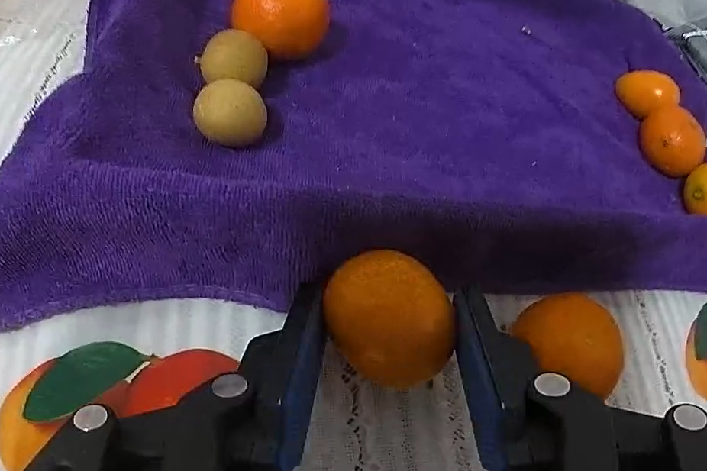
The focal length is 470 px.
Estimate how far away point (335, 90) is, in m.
0.194
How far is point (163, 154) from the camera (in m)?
0.131
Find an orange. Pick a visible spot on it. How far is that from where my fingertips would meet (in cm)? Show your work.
Where the fingertips would meet: pixel (388, 299), depth: about 13.1 cm
Orange: pixel (389, 317), depth: about 10.3 cm
Forward = object depth - fingertip depth = 10.3 - 13.1 = -2.8 cm
Right of the fingertips: about 0.0 cm
Down from the fingertips: about -0.3 cm
Distance = sqrt(forward^2 + right^2 + down^2) = sqrt((-2.8)^2 + 0.0^2 + (-0.3)^2) = 2.8 cm
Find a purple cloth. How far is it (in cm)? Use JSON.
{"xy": [453, 127], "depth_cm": 20.1}
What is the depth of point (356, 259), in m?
0.117
